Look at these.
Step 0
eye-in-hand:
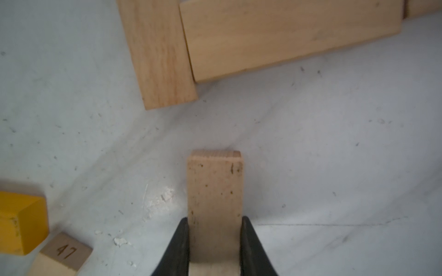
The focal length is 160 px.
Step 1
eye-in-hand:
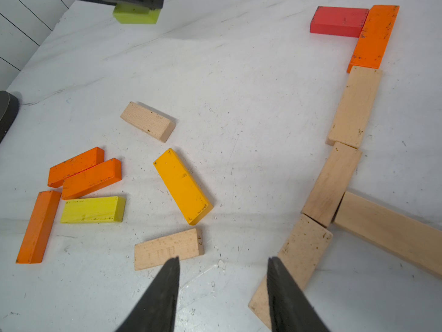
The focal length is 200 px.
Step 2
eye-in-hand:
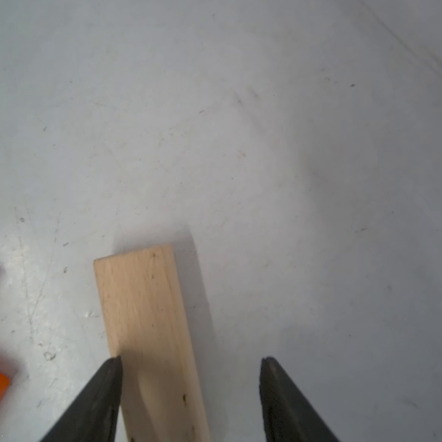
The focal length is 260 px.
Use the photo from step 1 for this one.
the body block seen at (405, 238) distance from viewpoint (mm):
160
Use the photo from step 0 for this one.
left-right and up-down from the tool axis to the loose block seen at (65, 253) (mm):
93 to the left, 14 down
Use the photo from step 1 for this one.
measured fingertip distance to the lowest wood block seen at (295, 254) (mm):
107
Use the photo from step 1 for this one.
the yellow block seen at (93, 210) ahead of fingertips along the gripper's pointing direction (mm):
137
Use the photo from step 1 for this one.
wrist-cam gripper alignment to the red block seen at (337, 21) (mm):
142 to the right, 110 up
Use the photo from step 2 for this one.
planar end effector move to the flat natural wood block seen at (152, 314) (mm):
16 to the left, 15 up
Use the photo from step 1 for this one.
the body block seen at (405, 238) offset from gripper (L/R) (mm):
143 to the right
